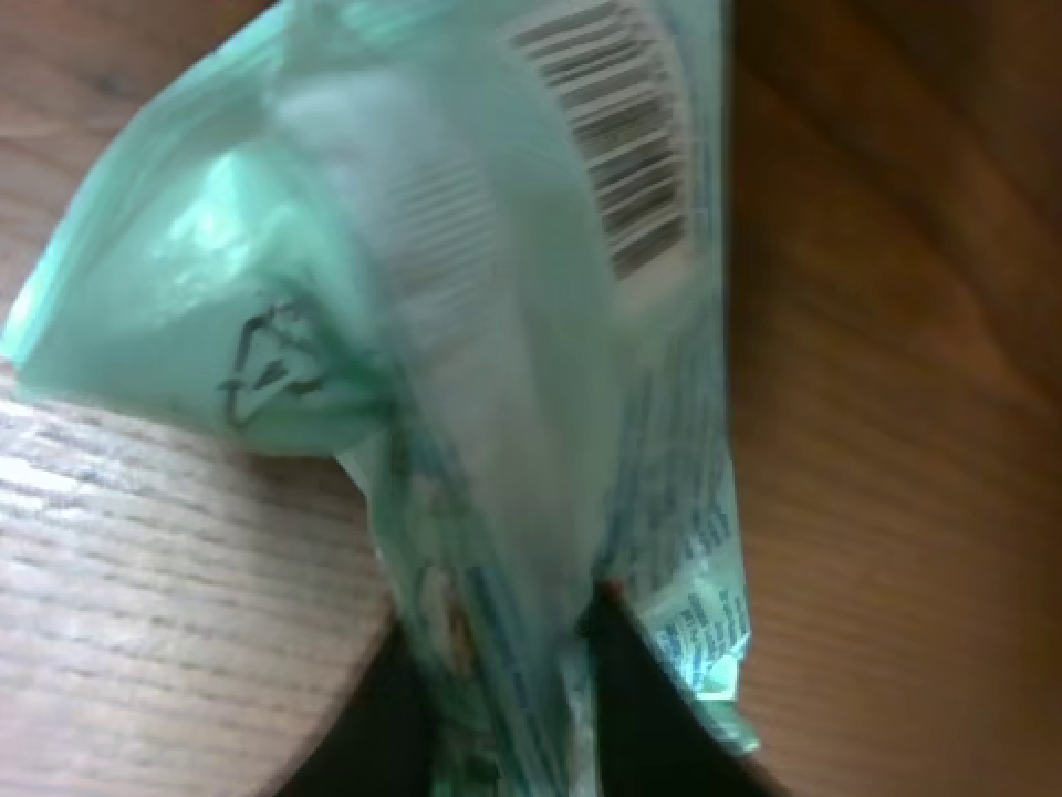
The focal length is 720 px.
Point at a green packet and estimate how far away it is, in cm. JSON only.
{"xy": [379, 273], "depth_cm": 8.0}
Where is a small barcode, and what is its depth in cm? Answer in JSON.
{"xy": [591, 52], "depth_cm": 8.2}
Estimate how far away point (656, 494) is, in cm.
10.1
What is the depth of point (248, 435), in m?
0.093
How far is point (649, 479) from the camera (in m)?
0.100
